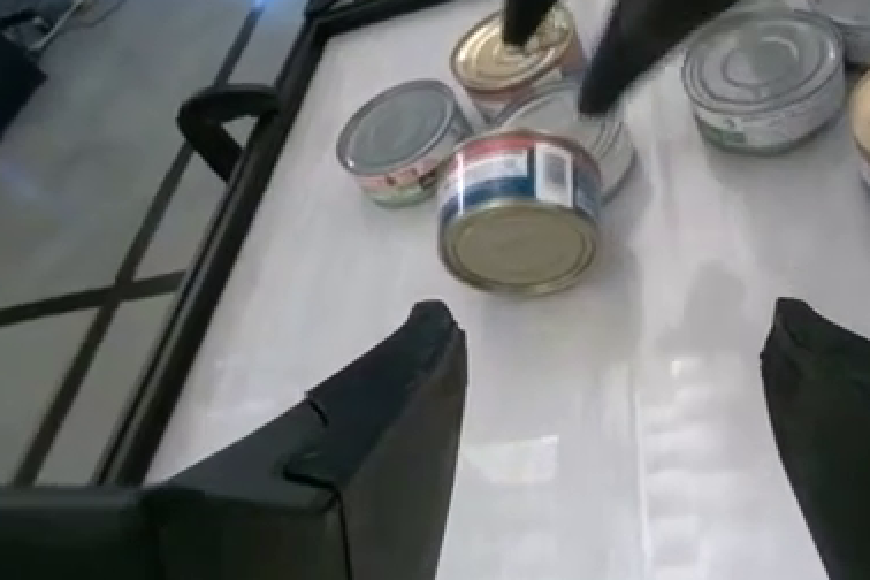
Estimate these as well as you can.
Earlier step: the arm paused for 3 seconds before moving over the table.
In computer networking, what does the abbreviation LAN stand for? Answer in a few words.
Local area network
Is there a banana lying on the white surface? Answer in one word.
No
Going 0.2 m along the direction the fingers point: short of the flat silver-topped tin near column 608, row 139 still? (Y/N)
Y
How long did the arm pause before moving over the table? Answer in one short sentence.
The arm paused for 3 seconds.
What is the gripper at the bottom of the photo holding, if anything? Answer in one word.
Nothing
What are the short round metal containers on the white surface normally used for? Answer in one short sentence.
They are normally used to store and preserve food.
